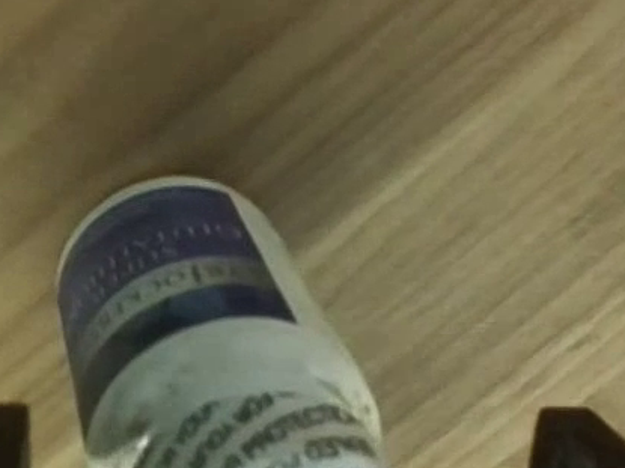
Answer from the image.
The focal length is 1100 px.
camera distance: the blue label near (169, 265) less than the spot at pixel (490, 241)? yes
What's the z-distance of the spot at pixel (238, 379) from the camera in centimeters? Leave out the unit. 15.6
Which is nearer in depth, the spot at pixel (238, 413) or the spot at pixel (515, 286)? spot at pixel (238, 413)
Looking at this photo, what's the depth of the spot at pixel (624, 72) in centimeters? Leave out the unit. 23.4
What is the distance between the camera and the spot at pixel (353, 465) in centimeters? Leave out the unit. 14.9
Tell me the distance from the viewpoint to the spot at pixel (151, 387). Answer in centimeters. Leave out the unit. 16.0
The blue label near (169, 265) to the spot at pixel (151, 387), how far in centimeters? Leave out the unit. 2.9
